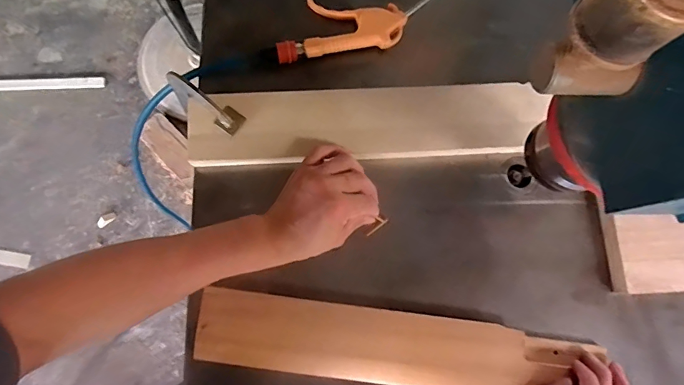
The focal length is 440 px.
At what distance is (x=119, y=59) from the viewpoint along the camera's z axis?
1480 mm

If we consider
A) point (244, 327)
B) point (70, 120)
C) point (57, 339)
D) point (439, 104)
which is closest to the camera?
point (57, 339)

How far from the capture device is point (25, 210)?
1392mm

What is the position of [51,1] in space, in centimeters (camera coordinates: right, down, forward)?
(-102.8, -67.5, 146.9)

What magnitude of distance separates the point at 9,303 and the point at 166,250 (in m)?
0.122

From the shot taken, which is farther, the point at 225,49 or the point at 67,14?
the point at 67,14

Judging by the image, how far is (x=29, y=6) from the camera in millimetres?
1442

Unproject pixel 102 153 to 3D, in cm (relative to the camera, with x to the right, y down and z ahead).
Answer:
(-82.2, -13.4, 145.0)

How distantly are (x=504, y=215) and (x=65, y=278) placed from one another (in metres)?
0.470

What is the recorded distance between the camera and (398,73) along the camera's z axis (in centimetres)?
56.9

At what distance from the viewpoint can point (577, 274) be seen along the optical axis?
1.769 feet

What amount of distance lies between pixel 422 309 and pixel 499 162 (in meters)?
0.205

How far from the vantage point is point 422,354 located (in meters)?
0.484

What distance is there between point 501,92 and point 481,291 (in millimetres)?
240

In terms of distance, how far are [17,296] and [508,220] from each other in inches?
19.93

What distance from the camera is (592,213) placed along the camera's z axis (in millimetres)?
548

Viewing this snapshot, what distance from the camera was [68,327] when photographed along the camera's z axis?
34.3 cm

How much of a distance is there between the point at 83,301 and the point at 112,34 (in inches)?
56.06

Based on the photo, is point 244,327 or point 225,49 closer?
point 244,327

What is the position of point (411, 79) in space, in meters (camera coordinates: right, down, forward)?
(0.091, -0.149, 0.573)

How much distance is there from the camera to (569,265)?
0.542m

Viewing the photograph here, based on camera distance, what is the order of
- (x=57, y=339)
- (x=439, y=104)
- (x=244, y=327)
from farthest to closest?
(x=439, y=104) → (x=244, y=327) → (x=57, y=339)
